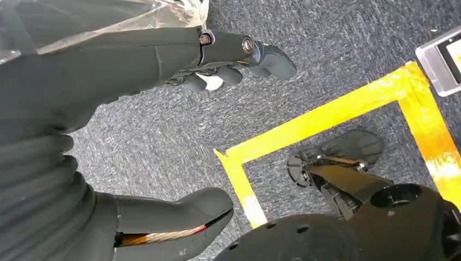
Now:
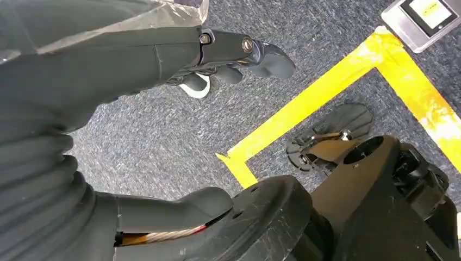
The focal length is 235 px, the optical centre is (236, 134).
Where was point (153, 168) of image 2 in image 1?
[144, 149]
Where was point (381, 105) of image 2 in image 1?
[393, 139]
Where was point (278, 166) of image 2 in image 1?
[275, 175]
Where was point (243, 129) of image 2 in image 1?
[248, 131]
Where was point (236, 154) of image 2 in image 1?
[234, 155]
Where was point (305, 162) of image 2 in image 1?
[305, 179]
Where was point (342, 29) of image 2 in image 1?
[372, 55]
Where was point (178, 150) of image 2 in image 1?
[174, 138]
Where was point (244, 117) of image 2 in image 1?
[251, 120]
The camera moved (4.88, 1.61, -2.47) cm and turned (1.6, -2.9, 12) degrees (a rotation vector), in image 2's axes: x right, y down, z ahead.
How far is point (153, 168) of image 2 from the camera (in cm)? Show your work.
In image 1: (144, 149)
Lens distortion: small
Corrected for the turn = (144, 149) rotated by (-1.6, 2.9, -12) degrees = (163, 173)
Parallax in x = 163 - 153 = 10 px
Pixels from centre = 163 - 236 = -73 px
Depth = (focal length * move right - pixels from centre * move ahead) / parallax = (235 * 4.88 - (-73) * (-2.47)) / 10 = (1146.8 - 180.31) / 10 = 966.49 / 10 = 96.6 cm
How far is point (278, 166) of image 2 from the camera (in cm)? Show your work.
In image 1: (275, 175)
Lens distortion: small
Corrected for the turn = (275, 175) rotated by (-1.6, 2.9, -12) degrees = (296, 172)
Parallax in x = 296 - 278 = 18 px
Pixels from centre = 296 - 236 = 60 px
Depth = (focal length * move right - pixels from centre * move ahead) / parallax = (235 * 4.88 - 60 * (-2.47)) / 18 = (1146.8 - (-148.2)) / 18 = 1295 / 18 = 71.9 cm
